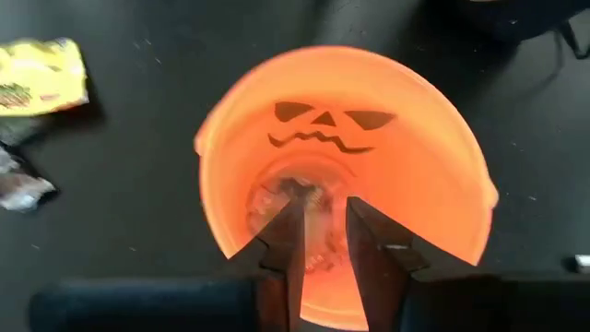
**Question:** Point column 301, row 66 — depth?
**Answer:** 6.8 inches

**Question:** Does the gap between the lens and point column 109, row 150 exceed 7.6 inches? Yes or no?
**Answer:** yes

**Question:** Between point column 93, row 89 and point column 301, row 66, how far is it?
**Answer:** 8.0 inches

